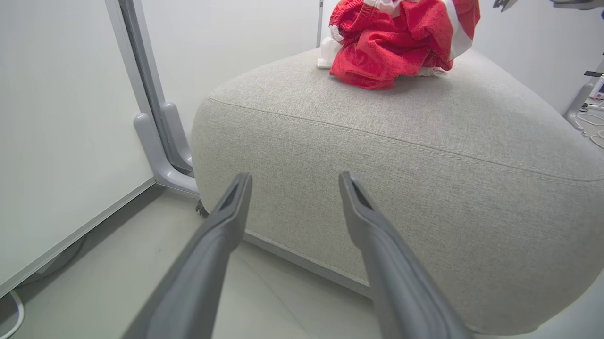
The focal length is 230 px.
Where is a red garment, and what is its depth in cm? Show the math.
Pixel: (406, 40)
Edge pixels: (341, 44), (471, 44)
Apparent size = 471 - 341 = 130 px
Physical size ≈ 15.5 cm
Distance from the camera = focal length * physical size / apparent size = 230 * 15.5 / 130 = 27.4 cm
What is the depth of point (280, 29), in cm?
97.2
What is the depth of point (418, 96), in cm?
28.5
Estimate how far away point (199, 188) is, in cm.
41.9
